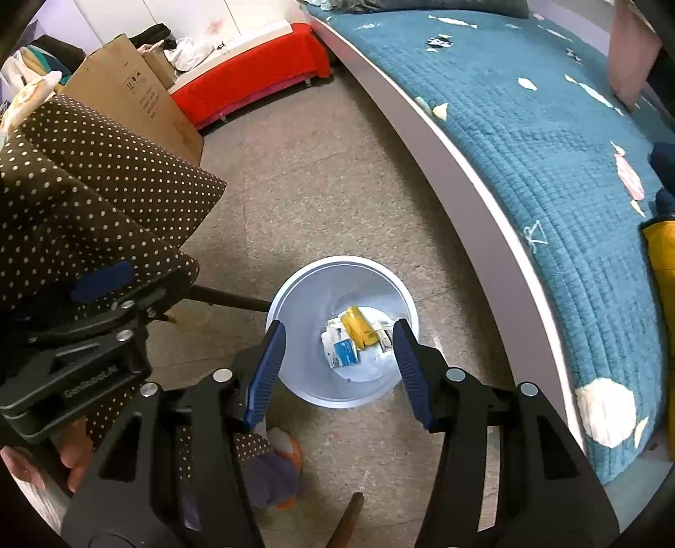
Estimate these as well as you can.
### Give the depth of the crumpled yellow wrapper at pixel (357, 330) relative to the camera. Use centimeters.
56.8 cm.

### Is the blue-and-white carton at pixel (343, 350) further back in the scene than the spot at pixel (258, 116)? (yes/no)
No.

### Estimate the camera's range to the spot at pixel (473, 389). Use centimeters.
6.8 cm.

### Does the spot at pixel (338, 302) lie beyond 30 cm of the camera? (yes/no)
Yes.

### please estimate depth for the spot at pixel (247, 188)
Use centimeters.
93.0 cm.

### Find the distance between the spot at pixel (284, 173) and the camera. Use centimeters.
91.4 cm.

